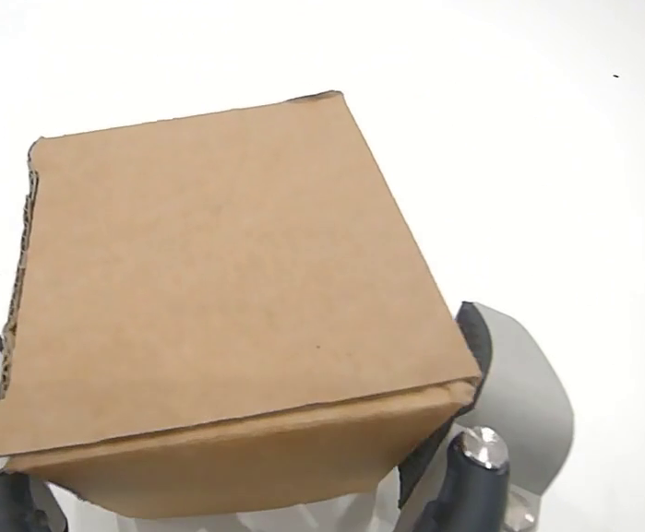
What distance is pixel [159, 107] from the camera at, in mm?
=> 265 millimeters
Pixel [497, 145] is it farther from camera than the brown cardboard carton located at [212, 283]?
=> yep
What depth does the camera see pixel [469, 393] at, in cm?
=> 8.1 centimeters
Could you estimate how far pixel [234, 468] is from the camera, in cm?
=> 8.7 centimeters
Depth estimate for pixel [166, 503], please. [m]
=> 0.101 meters
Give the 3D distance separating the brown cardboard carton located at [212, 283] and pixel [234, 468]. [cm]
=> 3.8 centimeters
